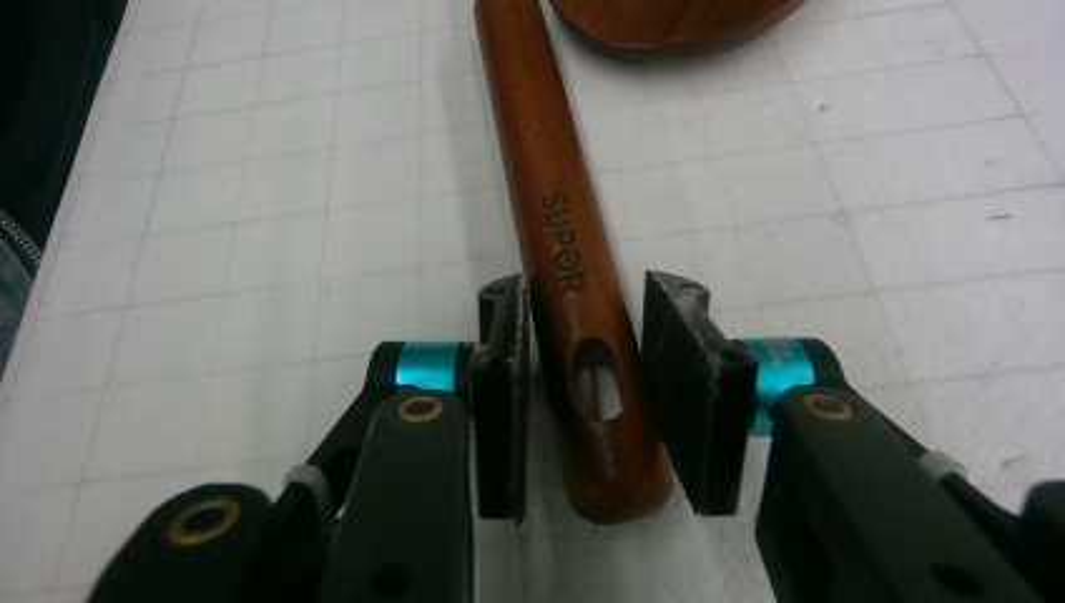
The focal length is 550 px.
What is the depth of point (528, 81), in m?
0.110
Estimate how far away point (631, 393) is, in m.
0.085
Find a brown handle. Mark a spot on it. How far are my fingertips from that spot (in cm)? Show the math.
Where the fingertips would meet: at (576, 332), depth ≈ 11.2 cm
Brown handle: at (616, 461), depth ≈ 8.2 cm
Ahead = object depth - fingertip depth = 8.2 - 11.2 = -3.0 cm
Right of the fingertips ≈ 0.4 cm
Down from the fingertips ≈ 1.7 cm
Distance = √(ahead² + right² + down²) = √((-3.0)² + 0.4² + 1.7²) = 3.5 cm
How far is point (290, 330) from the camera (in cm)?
12.1
